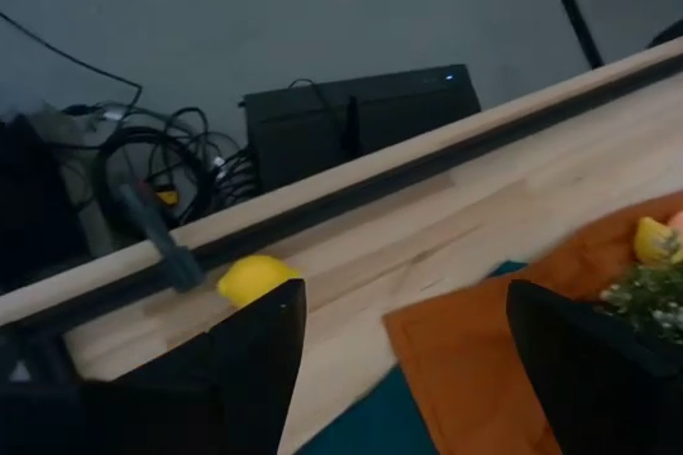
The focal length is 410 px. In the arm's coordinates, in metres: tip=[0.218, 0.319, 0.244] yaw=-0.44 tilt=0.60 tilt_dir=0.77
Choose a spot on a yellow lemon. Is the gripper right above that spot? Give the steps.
Yellow lemon: pixel (257, 277)
Spot straight below the gripper: (315, 312)
Error right in the image ≈ -0.049 m
Error up in the image ≈ 0.026 m
Image right, in the arm's axes = (cos(yaw), sin(yaw)) = (cos(-0.44), sin(-0.44)) = (0.905, -0.426)
Image up, in the arm's axes = (-sin(yaw), cos(yaw)) = (0.426, 0.905)
Move = error right × image right + error up × image up = -0.049 × (0.905, -0.426) + 0.026 × (0.426, 0.905) = (-0.033, 0.044) m
Target = tip + move = (0.218, 0.319) + (-0.033, 0.044) = (0.185, 0.363) m
Distance to move = √((-0.033)² + 0.044²) = 0.055 m
Lined up (within 0.02 m)? 0.055 ≥ 0.02, so no
